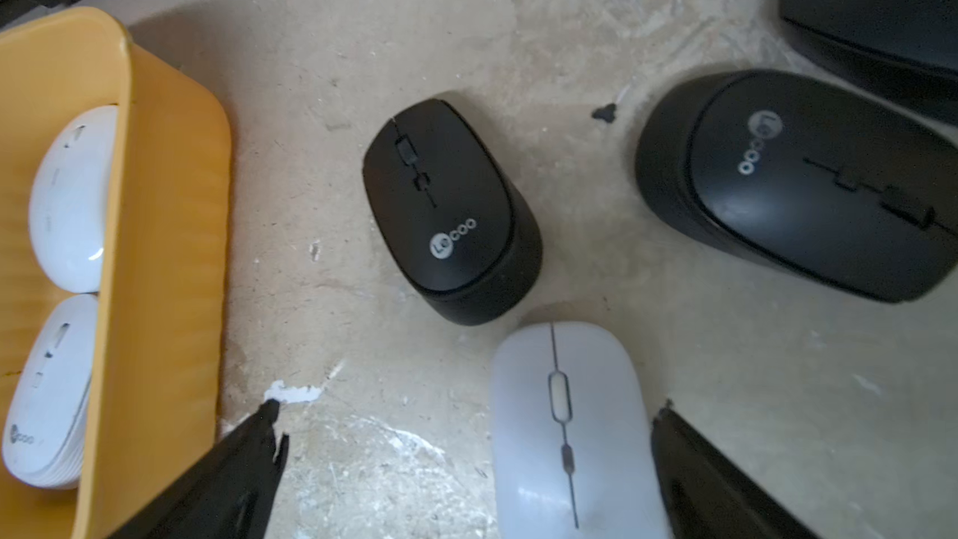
An arrow drawn on the photo from the white mouse at <66, 209> to the white mice at <579, 499> points which way horizontally, right or left?
Right

If the arm picks up objects in order from the left of the image to the right, which does it grab first, the white mice at <579, 499> or the white mouse at <66, 209>?
The white mouse

Sliding a ruler held flat across the picture from its top edge downward, which of the white mice at <579, 499> or the white mouse at <66, 209> does the ruler reach first?
The white mouse

If depth keying removed only the more distant of the white mice at <579, 499> and the white mouse at <66, 209>, would the white mouse at <66, 209> stay in the picture?
No

